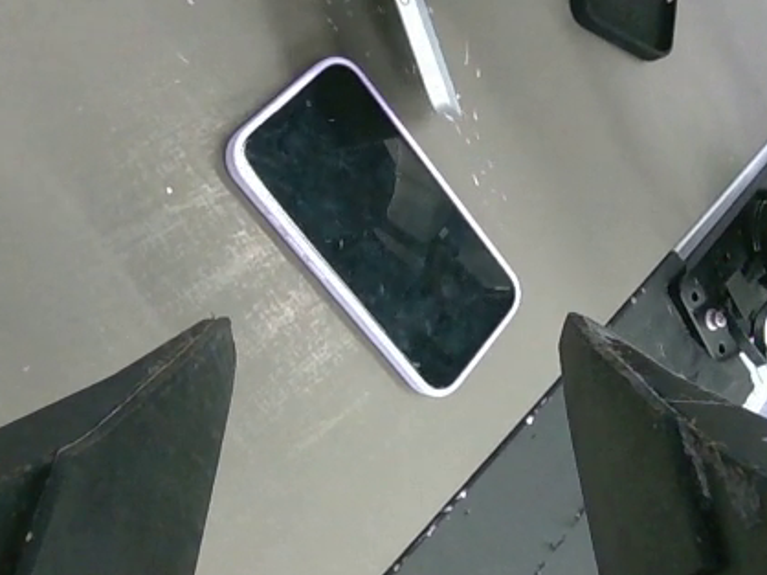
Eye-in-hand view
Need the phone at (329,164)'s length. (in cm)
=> It's 15.1 centimeters long.
